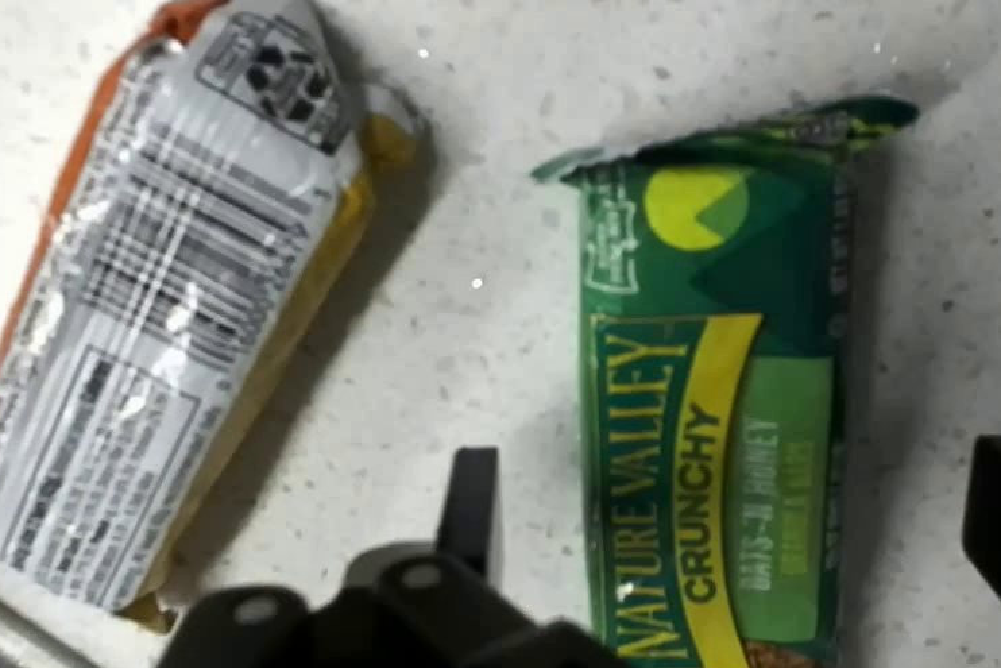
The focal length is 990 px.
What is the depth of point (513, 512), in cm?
18.5
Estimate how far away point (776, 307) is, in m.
0.144
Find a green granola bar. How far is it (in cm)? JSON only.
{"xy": [722, 309], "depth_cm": 14.5}
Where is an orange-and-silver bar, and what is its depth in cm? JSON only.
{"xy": [153, 293], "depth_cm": 14.7}
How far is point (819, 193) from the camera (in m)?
0.140
